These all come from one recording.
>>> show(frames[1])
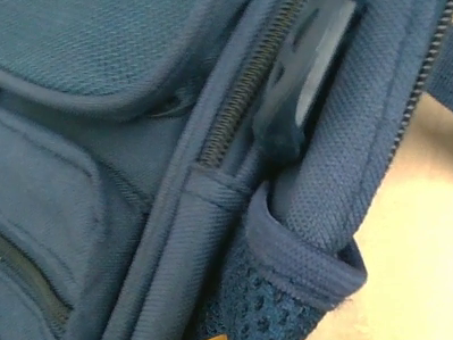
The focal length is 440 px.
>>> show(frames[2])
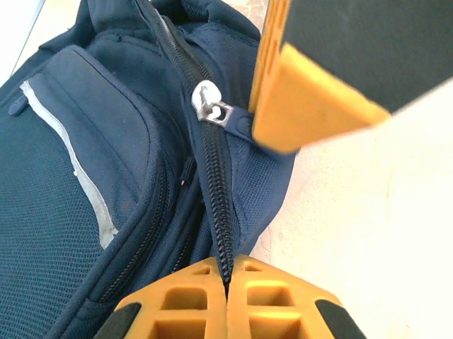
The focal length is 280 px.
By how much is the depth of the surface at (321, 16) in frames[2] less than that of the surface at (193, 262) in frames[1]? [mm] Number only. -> 27
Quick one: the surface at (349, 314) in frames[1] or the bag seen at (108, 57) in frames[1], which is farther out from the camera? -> surface at (349, 314) in frames[1]
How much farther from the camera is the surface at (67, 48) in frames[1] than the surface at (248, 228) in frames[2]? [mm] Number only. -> 27
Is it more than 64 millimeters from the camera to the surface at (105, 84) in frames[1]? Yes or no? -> yes
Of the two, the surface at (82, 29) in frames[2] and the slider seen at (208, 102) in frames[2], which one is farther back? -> surface at (82, 29) in frames[2]
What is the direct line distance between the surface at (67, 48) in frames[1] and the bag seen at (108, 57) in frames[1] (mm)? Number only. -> 18
